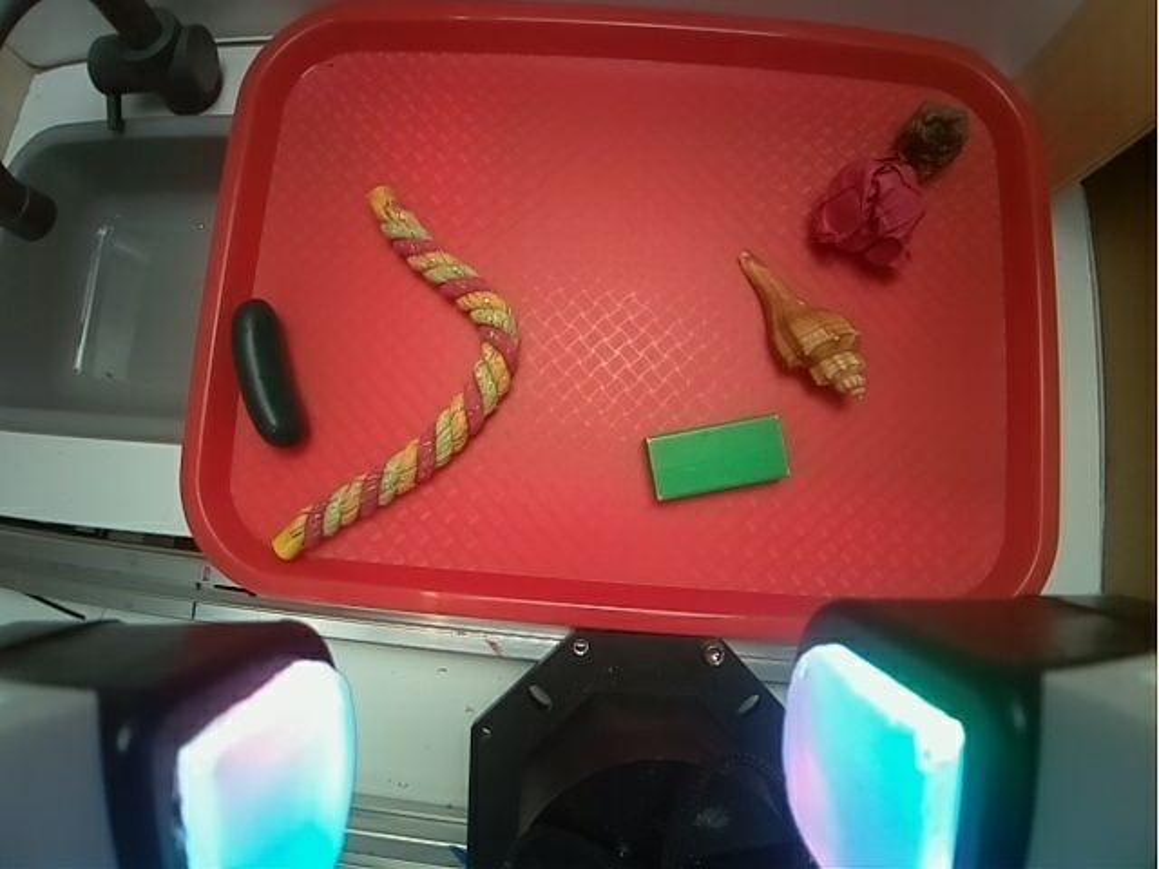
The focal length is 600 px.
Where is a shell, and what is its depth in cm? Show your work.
Pixel: (810, 334)
Endpoints: (779, 360), (813, 309)
Apparent size = √((813 − 779)² + (360 − 309)²) = 61 px
Physical size ≈ 2.7 cm
Distance from the camera = focal length × physical size ÷ apparent size = 600 × 2.7 ÷ 61 = 26.6 cm
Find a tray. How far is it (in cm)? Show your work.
Pixel: (596, 162)
Endpoints: (207, 288), (1054, 352)
Apparent size = √((1054 − 207)² + (352 − 288)²) = 849 px
Physical size ≈ 40.8 cm
Distance from the camera = focal length × physical size ÷ apparent size = 600 × 40.8 ÷ 849 = 28.8 cm
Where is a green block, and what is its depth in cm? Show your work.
Pixel: (716, 457)
Endpoints: (651, 471), (785, 446)
Apparent size = √((785 − 651)² + (471 − 446)²) = 136 px
Physical size ≈ 6.2 cm
Distance from the camera = focal length × physical size ÷ apparent size = 600 × 6.2 ÷ 136 = 27.4 cm
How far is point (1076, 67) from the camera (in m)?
0.24
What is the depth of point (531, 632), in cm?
27.2
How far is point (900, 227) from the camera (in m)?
0.25
